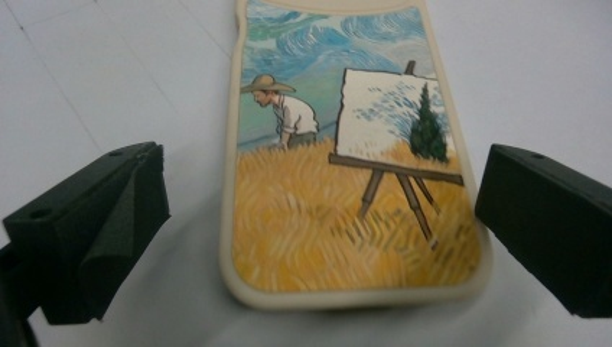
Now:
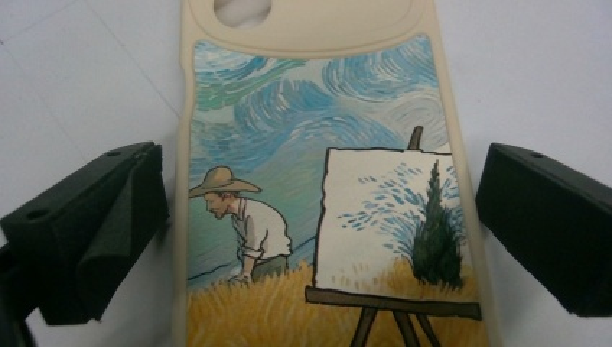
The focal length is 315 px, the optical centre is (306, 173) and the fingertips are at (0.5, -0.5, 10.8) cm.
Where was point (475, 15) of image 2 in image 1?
[452, 6]
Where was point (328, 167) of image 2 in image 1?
[346, 79]
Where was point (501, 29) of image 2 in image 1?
[473, 16]
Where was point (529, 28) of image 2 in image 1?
[494, 17]
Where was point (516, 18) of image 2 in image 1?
[483, 10]
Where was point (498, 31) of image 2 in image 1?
[470, 17]
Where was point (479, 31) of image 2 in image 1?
[456, 16]
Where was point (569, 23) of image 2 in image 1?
[523, 16]
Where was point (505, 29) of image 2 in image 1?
[476, 17]
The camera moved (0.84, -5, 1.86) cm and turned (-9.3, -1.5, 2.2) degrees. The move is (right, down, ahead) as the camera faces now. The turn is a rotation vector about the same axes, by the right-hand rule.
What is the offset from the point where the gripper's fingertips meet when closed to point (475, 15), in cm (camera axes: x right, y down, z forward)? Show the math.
Match in image 1: (452, 6)
Lens distortion: small
Without the rotation = (452, 6) rotated by (9.3, 1.5, -2.2) degrees = (471, -76)
Parallax in y = -76 - 15 = -91 px
Pixels from centre = -76 - 173 = -249 px
Depth = (focal length * move down - pixels from centre * move ahead) / parallax = (315 * (-5) - (-249) * 1.86) / (-91) = (-1575 - (-463.14)) / (-91) = -1111.86 / (-91) = 12.2 cm
Right of the camera ≈ 6.6 cm
Down from the camera ≈ -6.2 cm
Offset = (right, down, depth) - fingertips = (6.6, -6.2, 12.2) - (0.5, -0.5, 10.8) = (6.1, -5.7, 1.4) cm
Between the fingers? no
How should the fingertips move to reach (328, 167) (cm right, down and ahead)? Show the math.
Match in image 1: (346, 79)
Lens distortion: small
Without the rotation = (346, 79) rotated by (9.3, 1.5, -2.2) degrees = (352, 18)
Parallax in y = 18 - 167 = -149 px
Pixels from centre = 18 - 173 = -155 px
Depth = (focal length * move down - pixels from centre * move ahead) / parallax = (315 * (-5) - (-155) * 1.86) / (-149) = (-1575 - (-288.3)) / (-149) = -1286.7 / (-149) = 8.6 cm
Right of the camera = (x - centre x) * depth / focal length = (328 - 306) * 8.6 / 315 = 0.6 cm
Down from the camera = (y - centre y) * depth / focal length = (167 - 173) * 8.6 / 315 = -0.2 cm
Offset = (right, down, depth) - fingertips = (0.6, -0.2, 8.6) - (0.5, -0.5, 10.8) = (0.1, 0.3, -2.2) cm
Between the fingers? yes
